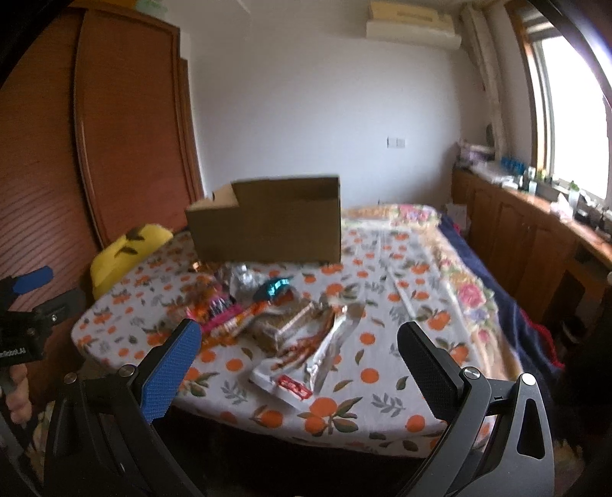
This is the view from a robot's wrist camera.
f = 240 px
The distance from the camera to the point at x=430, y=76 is 1.436 m.
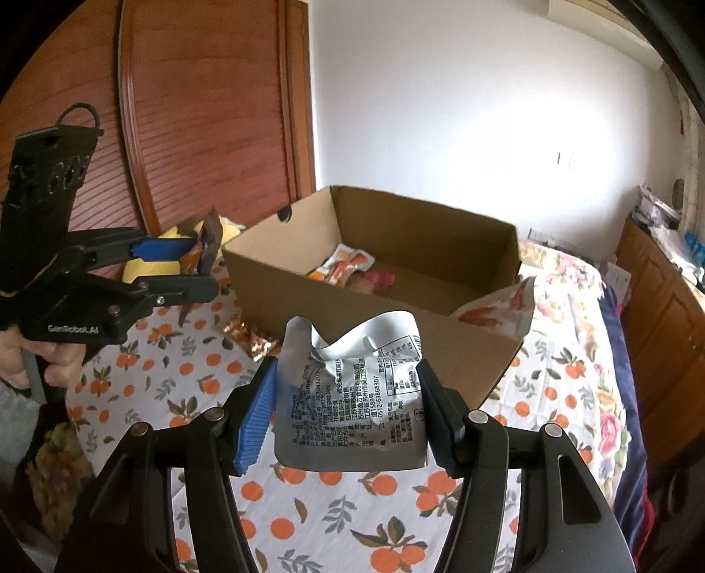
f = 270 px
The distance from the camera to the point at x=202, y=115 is 0.652 m.
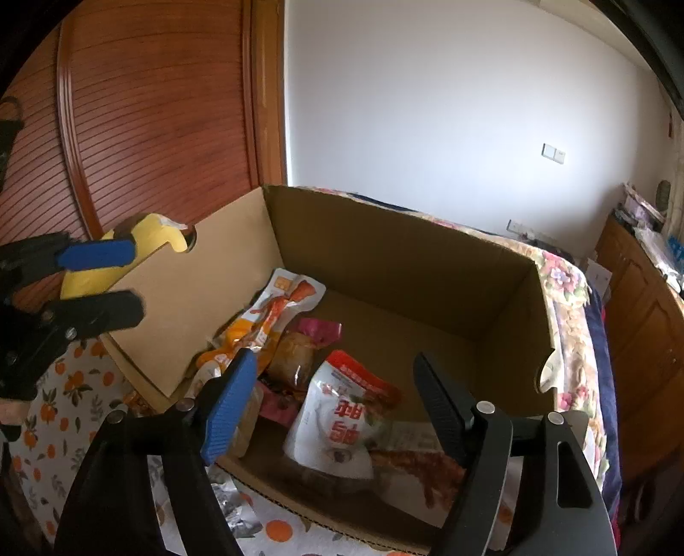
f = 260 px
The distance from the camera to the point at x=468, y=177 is 1.488 m.
